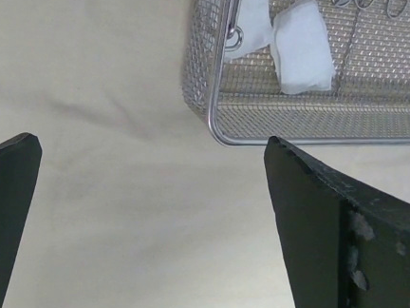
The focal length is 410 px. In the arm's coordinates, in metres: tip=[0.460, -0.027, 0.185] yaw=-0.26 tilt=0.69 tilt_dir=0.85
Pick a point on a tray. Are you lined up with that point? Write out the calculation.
Tray: at (365, 140)
Where the gripper would land if lowered vertically: (80, 59)
Error right in the image: about 0.213 m
Error up in the image: about -0.066 m
Image right, in the arm's axes = (cos(yaw), sin(yaw)) = (cos(-0.26), sin(-0.26)) = (0.966, -0.257)
Image up, in the arm's axes = (-sin(yaw), cos(yaw)) = (0.257, 0.966)
Move = error right * image right + error up * image up = 0.213 * (0.966, -0.257) + (-0.066) * (0.257, 0.966) = (0.189, -0.118) m
Goal = tip + move = (0.460, -0.027) + (0.189, -0.118) = (0.649, -0.145) m
Distance to move = sqrt(0.189^2 + (-0.118)^2) = 0.223 m
Lined up (within 0.02 m)? 0.223 >= 0.02, so no
